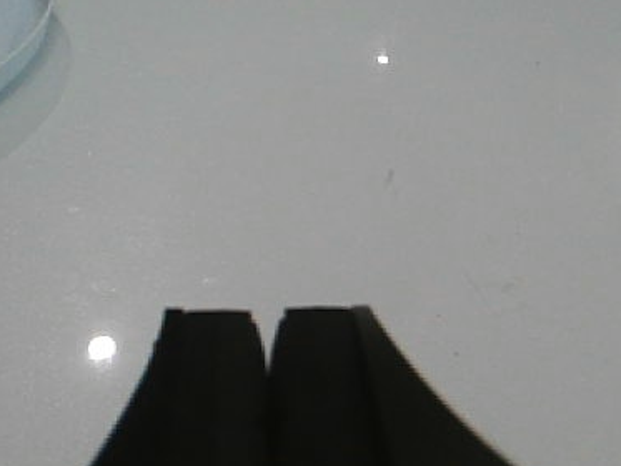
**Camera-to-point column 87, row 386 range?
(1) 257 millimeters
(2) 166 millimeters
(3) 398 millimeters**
(1) 257 millimeters

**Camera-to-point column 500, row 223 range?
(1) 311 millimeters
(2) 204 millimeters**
(1) 311 millimeters

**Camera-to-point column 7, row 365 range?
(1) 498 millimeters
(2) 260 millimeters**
(2) 260 millimeters

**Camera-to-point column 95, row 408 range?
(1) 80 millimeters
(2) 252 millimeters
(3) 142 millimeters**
(2) 252 millimeters

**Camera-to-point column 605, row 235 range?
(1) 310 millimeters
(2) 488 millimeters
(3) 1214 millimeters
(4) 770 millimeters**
(1) 310 millimeters

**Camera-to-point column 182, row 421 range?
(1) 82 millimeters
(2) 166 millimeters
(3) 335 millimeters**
(1) 82 millimeters

